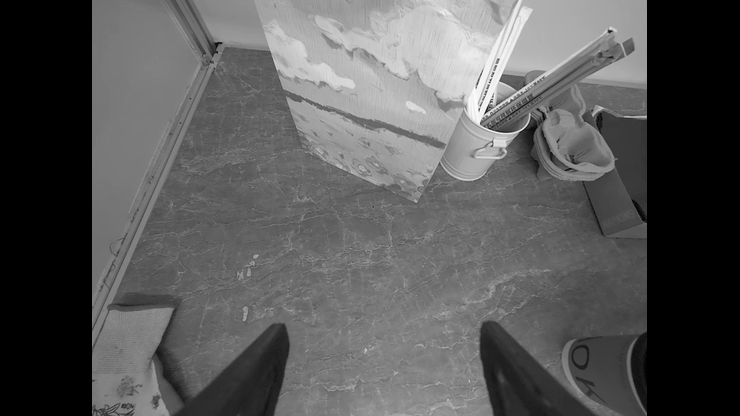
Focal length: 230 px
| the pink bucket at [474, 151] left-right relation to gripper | right |
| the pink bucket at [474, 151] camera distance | 13.4 inches |
